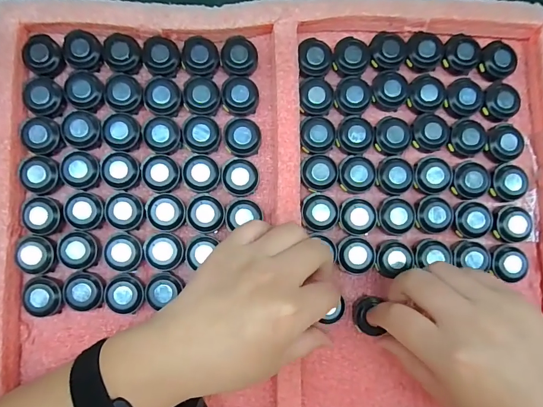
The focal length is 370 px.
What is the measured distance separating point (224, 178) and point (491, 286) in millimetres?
198

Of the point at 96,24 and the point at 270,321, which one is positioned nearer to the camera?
the point at 270,321

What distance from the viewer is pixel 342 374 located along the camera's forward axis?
0.929ft

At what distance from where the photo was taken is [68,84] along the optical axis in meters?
0.290

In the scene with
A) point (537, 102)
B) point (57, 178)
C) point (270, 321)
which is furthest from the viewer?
point (537, 102)

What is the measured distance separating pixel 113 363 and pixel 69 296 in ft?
0.290

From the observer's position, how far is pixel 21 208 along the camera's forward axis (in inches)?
11.01

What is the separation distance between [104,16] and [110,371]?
26.0 centimetres

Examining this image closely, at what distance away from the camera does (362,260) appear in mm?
284

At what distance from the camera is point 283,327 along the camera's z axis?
0.656 feet

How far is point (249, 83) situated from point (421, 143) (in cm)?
14.6

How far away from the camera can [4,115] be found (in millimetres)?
279

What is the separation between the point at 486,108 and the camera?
0.309 meters

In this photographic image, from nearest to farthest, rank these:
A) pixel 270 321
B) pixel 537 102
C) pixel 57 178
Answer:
pixel 270 321 < pixel 57 178 < pixel 537 102

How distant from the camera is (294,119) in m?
0.294

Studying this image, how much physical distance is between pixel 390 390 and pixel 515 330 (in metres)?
0.117

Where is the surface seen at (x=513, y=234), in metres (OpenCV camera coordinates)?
(0.190, 0.025, 0.289)

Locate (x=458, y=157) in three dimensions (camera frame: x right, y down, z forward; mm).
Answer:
(154, -37, 308)

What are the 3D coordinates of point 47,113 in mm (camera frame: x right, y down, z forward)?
(-174, -69, 285)

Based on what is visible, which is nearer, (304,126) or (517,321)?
(517,321)

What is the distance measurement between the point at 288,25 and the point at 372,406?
1.021 feet

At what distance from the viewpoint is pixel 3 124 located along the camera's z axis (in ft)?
0.912
